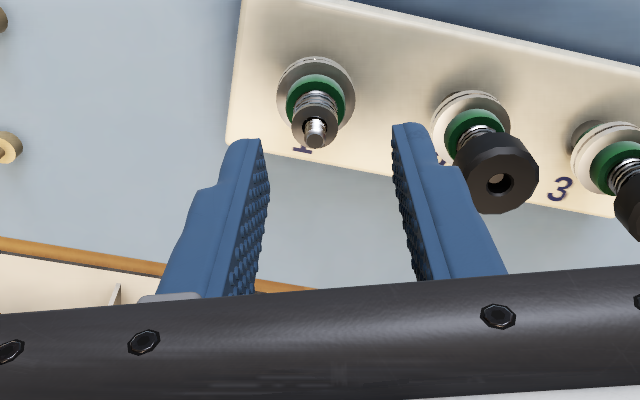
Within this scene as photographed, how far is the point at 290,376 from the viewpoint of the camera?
0.214 feet

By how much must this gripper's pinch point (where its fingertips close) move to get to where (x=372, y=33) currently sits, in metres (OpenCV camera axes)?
(0.021, -0.062, 0.064)

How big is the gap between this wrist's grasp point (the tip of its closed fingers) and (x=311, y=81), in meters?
0.052

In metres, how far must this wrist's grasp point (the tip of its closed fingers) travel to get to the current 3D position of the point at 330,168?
0.125

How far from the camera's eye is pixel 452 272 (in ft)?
0.315

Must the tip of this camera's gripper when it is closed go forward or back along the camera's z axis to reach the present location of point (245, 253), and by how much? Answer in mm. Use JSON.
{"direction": "back", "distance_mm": 40}

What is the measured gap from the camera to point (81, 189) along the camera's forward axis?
11.72 inches

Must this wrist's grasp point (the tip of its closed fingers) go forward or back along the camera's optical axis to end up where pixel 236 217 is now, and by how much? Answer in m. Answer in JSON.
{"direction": "back", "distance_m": 0.041}

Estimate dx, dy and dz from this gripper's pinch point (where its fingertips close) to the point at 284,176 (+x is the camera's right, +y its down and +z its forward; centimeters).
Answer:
(-2.3, 0.0, 12.8)

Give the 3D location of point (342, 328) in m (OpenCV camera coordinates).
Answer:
(0.003, 0.018, 0.071)

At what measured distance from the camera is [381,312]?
73mm

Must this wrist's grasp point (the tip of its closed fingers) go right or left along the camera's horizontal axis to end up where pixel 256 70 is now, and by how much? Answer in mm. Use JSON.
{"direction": "left", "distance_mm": 33}

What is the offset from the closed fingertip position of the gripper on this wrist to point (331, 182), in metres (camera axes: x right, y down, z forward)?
(0.004, 0.003, 0.130)

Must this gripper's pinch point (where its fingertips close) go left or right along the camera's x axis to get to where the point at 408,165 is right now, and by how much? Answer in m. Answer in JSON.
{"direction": "right", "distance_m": 0.021}

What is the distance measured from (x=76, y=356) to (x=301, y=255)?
0.253m

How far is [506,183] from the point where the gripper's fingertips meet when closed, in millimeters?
74

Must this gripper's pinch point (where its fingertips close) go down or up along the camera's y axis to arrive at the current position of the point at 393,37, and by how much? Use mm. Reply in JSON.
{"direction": "up", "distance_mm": 60}

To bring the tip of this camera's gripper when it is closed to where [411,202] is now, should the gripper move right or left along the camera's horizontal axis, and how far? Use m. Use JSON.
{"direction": "right", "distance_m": 0.019}

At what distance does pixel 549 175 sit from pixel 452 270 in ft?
0.647

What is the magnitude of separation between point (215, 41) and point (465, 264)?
195mm
